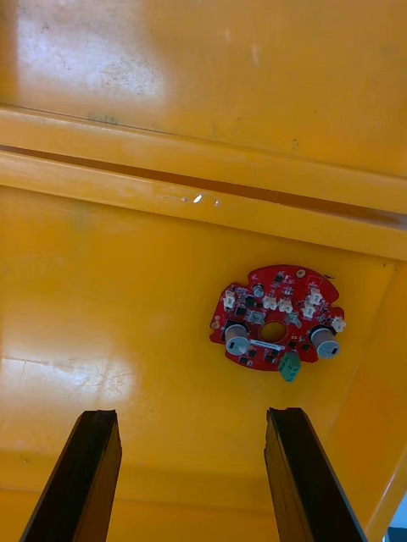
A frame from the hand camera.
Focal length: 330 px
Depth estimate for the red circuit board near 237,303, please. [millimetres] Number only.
230

